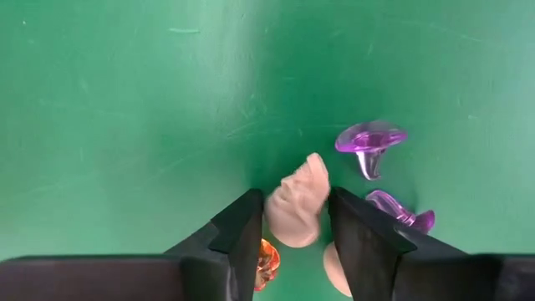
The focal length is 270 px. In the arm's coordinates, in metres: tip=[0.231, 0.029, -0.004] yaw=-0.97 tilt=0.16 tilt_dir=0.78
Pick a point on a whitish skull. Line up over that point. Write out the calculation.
Whitish skull: pixel (294, 207)
Spot straight below the gripper: (294, 199)
Gap right in the image ≈ -0.001 m
Gap up in the image ≈ 0.003 m
Image right, in the arm's axes = (cos(yaw), sin(yaw)) = (cos(-0.97), sin(-0.97)) = (0.565, -0.825)
Image up, in the arm's axes = (-sin(yaw), cos(yaw)) = (0.825, 0.565)
Move = gap right × image right + gap up × image up = -0.001 × (0.565, -0.825) + 0.003 × (0.825, 0.565) = (0.002, 0.003) m
Goal = tip + move = (0.231, 0.029) + (0.002, 0.003) = (0.233, 0.032) m
Distance to move = √(0.002² + 0.003²) = 0.004 m
Already lined up (within 0.02 m)? 0.004 < 0.02, so yes
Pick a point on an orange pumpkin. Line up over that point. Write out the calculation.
Orange pumpkin: pixel (266, 257)
Spot straight below the gripper: (294, 199)
Gap right in the image ≈ -0.011 m
Gap up in the image ≈ -0.020 m
Image right, in the arm's axes = (cos(yaw), sin(yaw)) = (cos(-0.97), sin(-0.97)) = (0.565, -0.825)
Image up, in the arm's axes = (-sin(yaw), cos(yaw)) = (0.825, 0.565)
Move = gap right × image right + gap up × image up = -0.011 × (0.565, -0.825) + (-0.020) × (0.825, 0.565) = (-0.023, -0.002) m
Goal = tip + move = (0.231, 0.029) + (-0.023, -0.002) = (0.208, 0.027) m
Distance to move = √((-0.023)² + (-0.002)²) = 0.023 m
Already lined up (within 0.02 m)? 0.023 ≥ 0.02, so no
